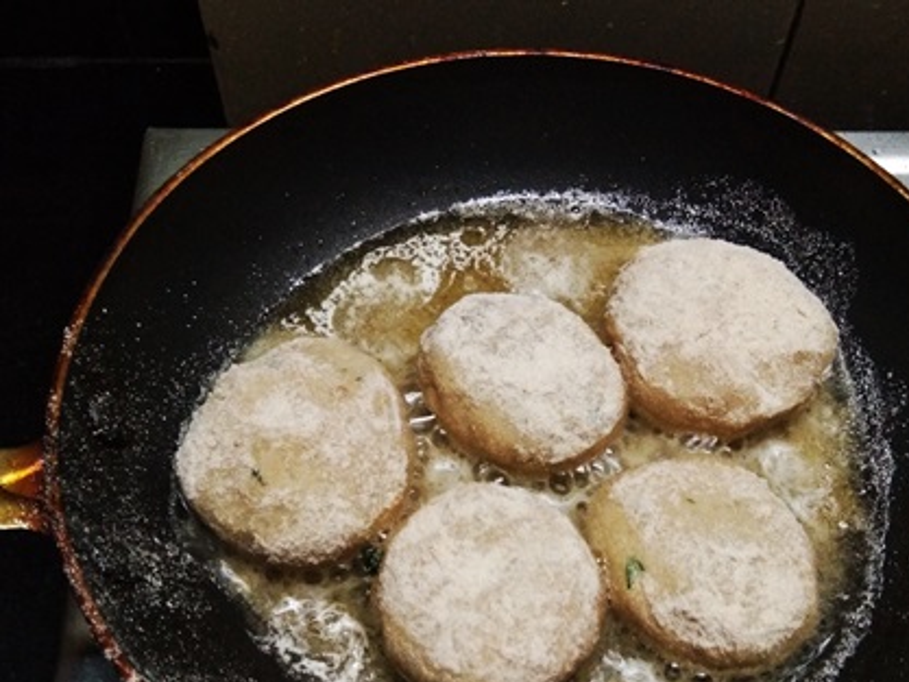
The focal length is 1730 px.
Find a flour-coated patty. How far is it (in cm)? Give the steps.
Position in the image: (299, 452)
Opposite edges: (197, 510), (400, 395)
Size in the image = √((400 − 197)² + (510 − 395)²) = 233 px
Physical size ≈ 6.4 cm
Distance from the camera = focal length × physical size ÷ size in the image = 1730 × 6.4 ÷ 233 = 47.5 cm
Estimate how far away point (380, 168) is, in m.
0.54
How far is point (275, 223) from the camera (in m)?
0.53
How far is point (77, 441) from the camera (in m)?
0.46
